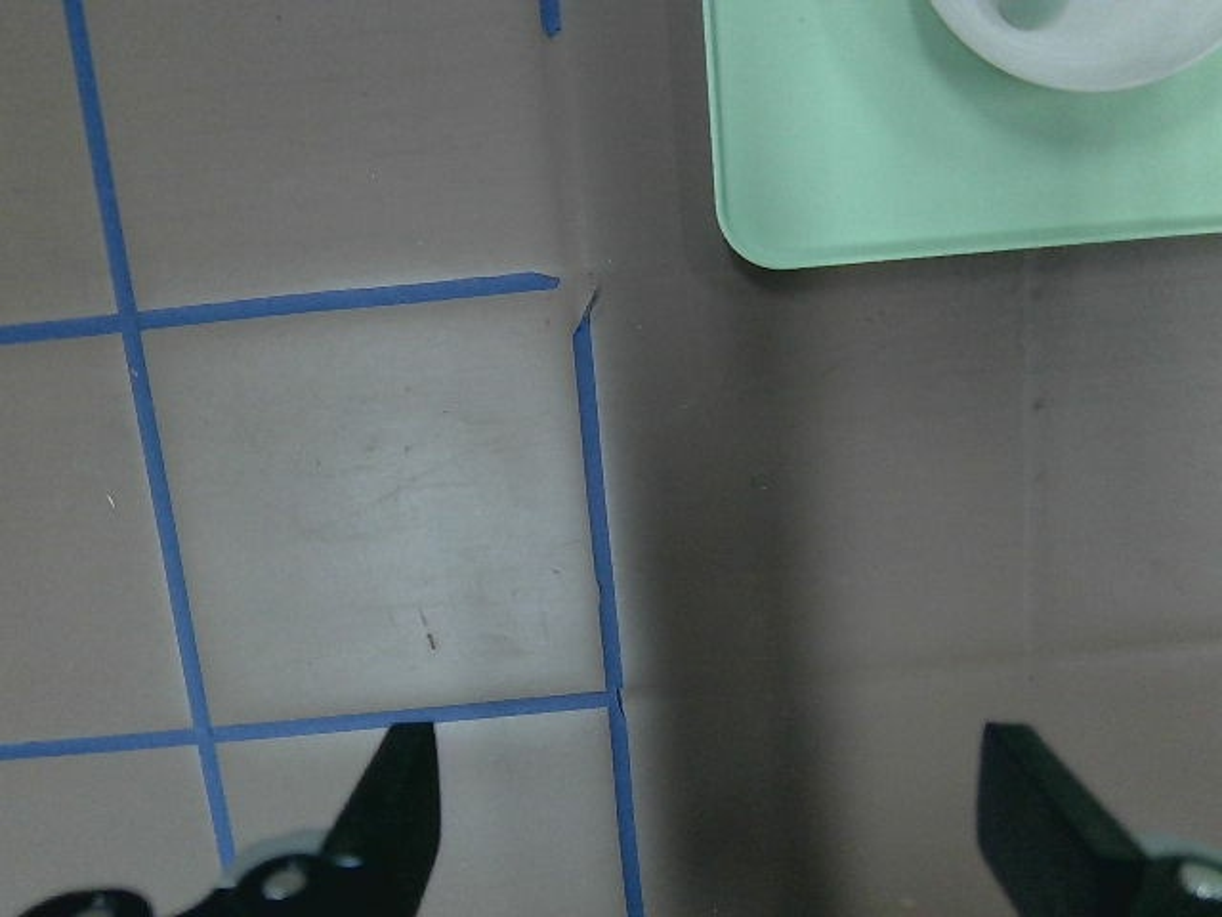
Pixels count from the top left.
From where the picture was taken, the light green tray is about forty-six centimetres away.
